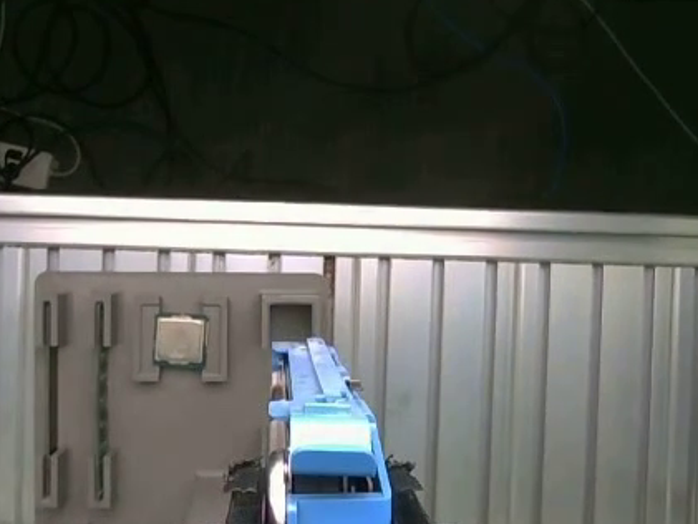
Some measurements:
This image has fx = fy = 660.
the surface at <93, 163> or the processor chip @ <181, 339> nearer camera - The processor chip @ <181, 339>
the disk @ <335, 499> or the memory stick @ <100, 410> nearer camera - The disk
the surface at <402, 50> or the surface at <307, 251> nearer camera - The surface at <307, 251>
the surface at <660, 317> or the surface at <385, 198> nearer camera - The surface at <660, 317>
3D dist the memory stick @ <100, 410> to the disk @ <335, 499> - 14 inches
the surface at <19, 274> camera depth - 17 inches
